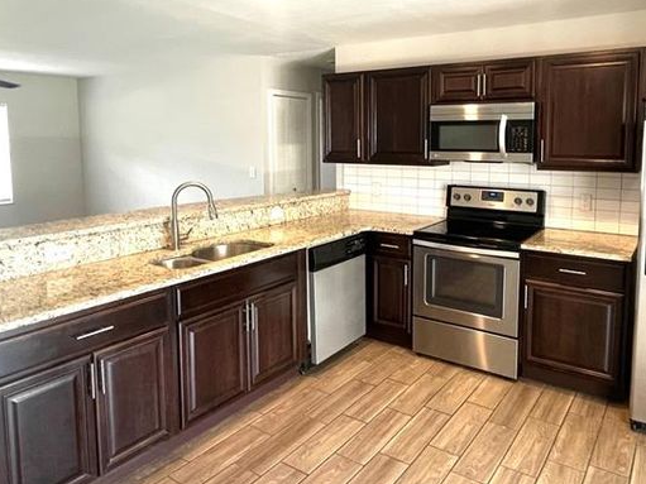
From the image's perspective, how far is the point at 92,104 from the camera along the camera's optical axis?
7.42 m

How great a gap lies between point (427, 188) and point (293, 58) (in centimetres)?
224

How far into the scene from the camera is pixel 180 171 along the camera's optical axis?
6357 mm

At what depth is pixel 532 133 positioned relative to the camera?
318cm

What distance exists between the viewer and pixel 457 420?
2.90m

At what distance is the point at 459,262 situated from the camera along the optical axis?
3325mm

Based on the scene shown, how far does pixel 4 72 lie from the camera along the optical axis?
686 cm

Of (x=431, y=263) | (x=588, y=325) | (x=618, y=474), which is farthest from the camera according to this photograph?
(x=431, y=263)

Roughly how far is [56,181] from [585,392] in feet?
24.1

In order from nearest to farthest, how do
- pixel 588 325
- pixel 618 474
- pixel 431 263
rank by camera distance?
pixel 618 474 < pixel 588 325 < pixel 431 263

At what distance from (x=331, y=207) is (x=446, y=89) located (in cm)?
142

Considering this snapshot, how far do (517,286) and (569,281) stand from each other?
12.3 inches

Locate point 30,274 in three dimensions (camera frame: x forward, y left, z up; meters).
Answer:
(2.58, 1.37, -0.13)

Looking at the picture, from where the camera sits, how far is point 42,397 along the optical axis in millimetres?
2166

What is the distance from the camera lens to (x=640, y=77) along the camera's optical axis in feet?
9.05

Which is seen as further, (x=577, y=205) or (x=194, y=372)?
(x=577, y=205)

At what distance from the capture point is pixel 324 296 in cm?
346

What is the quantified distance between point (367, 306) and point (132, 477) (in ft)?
6.22

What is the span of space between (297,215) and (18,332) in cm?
224

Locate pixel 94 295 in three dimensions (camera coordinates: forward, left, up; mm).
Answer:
(2251, 941, -203)

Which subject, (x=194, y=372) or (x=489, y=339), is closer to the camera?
(x=194, y=372)

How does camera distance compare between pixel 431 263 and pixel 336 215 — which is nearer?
pixel 431 263

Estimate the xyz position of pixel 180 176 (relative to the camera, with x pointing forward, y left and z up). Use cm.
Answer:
(637, 173, 86)
